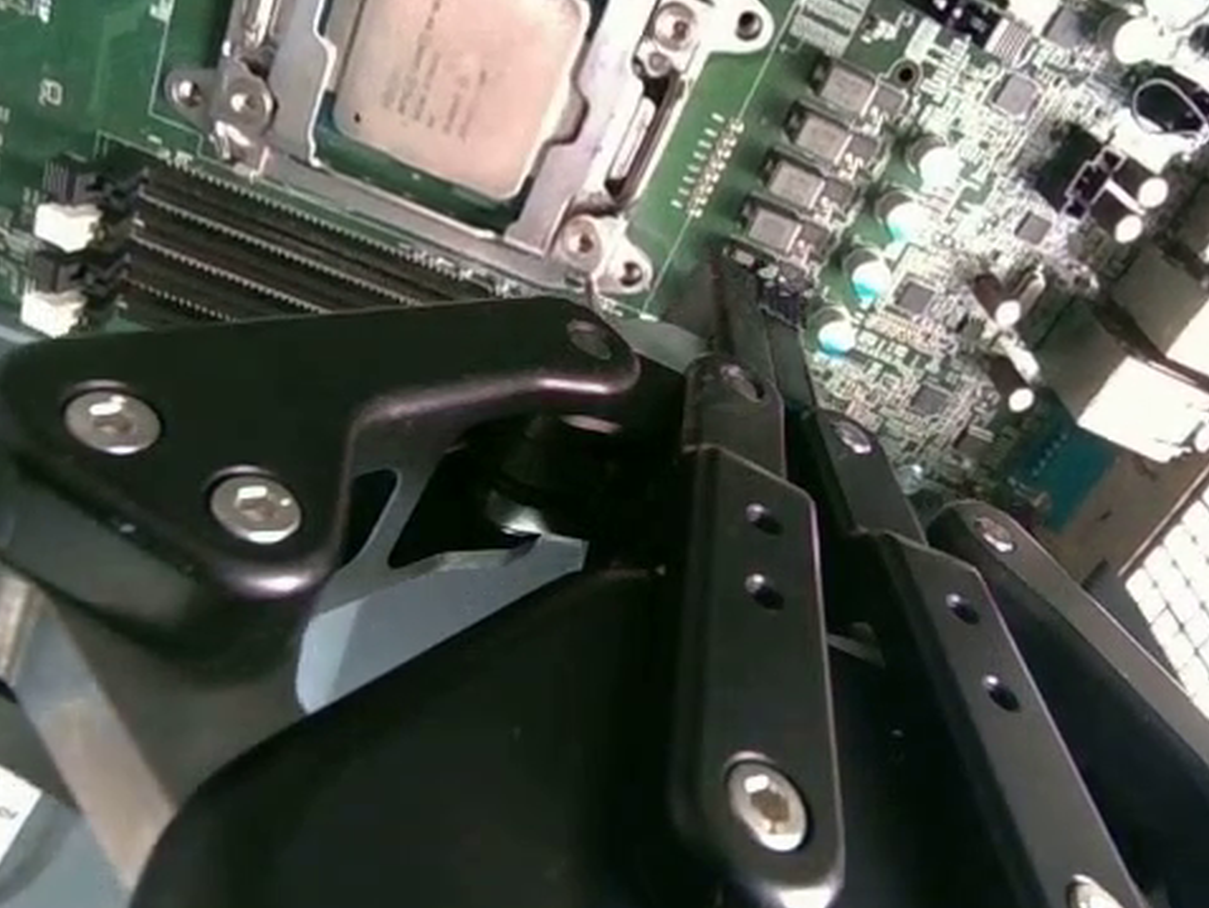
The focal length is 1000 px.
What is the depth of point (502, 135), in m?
0.192
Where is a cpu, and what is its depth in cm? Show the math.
Location: (461, 56)
Endpoints: (360, 23), (562, 104)
Span in the image = sqrt((562 - 360)^2 + (104 - 23)^2) = 218 px
Physical span: about 3.9 cm
Distance = focal length * physical span / span in the image = 1000 * 3.9 / 218 = 17.9 cm
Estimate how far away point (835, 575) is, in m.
0.104
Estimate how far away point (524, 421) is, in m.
0.105
